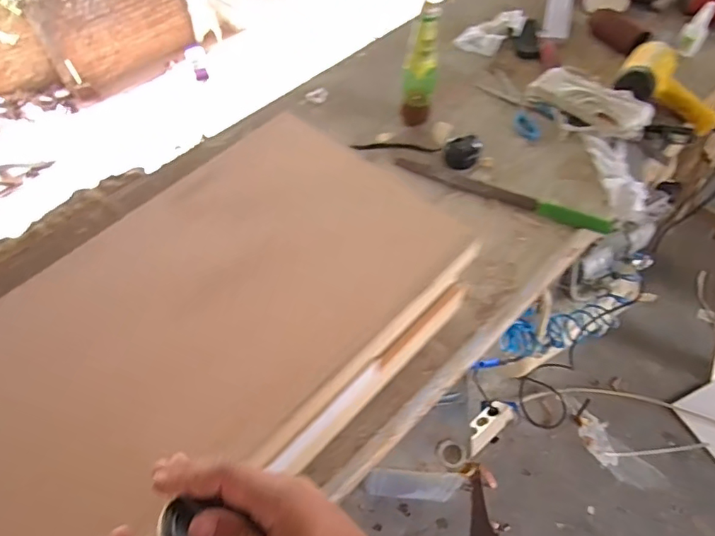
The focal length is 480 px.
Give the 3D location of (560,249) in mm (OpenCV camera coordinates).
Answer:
(314, -29, 767)

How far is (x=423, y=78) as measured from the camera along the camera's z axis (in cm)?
82.5

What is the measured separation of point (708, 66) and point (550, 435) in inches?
38.28

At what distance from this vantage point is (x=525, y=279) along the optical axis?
73.1 centimetres

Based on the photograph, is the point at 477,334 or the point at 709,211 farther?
the point at 709,211

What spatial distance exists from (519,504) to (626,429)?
38.7cm

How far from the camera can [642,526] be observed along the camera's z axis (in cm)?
126.2

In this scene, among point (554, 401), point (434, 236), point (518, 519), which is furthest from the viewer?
point (554, 401)

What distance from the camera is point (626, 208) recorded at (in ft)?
2.601

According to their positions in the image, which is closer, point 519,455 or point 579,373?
point 519,455

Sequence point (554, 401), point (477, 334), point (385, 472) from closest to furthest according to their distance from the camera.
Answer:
point (477, 334) → point (385, 472) → point (554, 401)

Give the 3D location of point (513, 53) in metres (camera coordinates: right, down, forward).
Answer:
(0.327, -0.453, 1.037)

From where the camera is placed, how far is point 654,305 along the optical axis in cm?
160.4

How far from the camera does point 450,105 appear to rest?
95.0cm

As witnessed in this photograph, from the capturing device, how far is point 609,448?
135.8 centimetres

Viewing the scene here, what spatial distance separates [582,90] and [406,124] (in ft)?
1.043

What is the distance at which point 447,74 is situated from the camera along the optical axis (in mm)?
1001

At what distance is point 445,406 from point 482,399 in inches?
13.87

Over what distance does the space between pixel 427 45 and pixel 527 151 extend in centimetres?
26.0

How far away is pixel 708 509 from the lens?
126.8cm

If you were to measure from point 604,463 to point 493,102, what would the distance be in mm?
1024

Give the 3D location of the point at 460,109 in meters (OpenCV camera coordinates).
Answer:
(0.198, -0.305, 0.944)

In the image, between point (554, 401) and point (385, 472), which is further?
point (554, 401)
